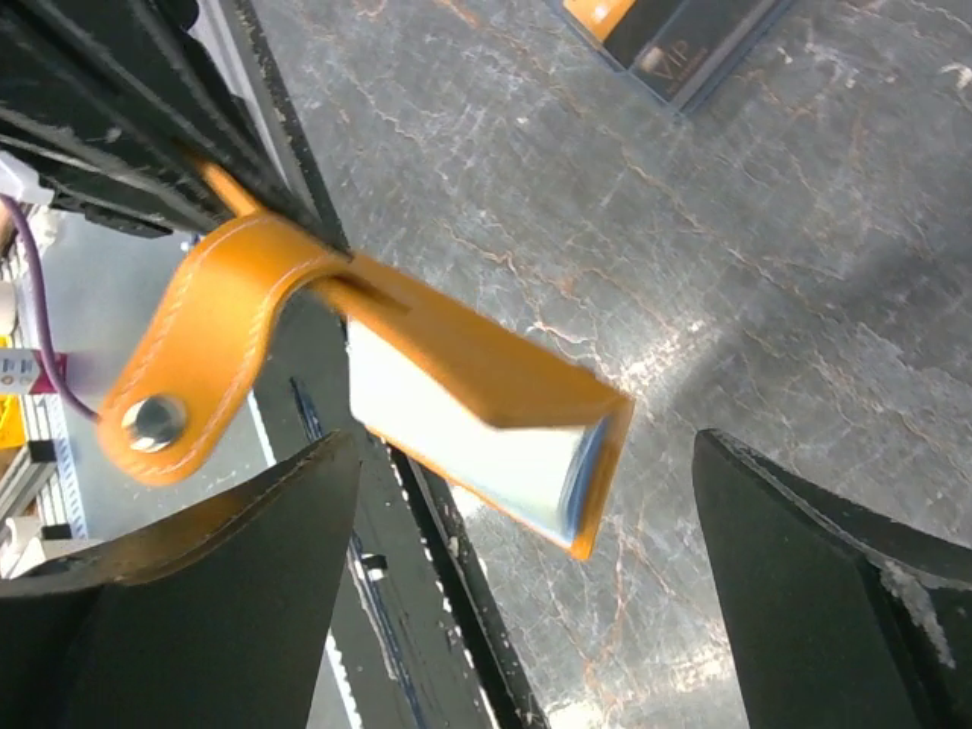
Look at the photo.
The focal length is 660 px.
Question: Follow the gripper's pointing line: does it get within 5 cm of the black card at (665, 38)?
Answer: Nope

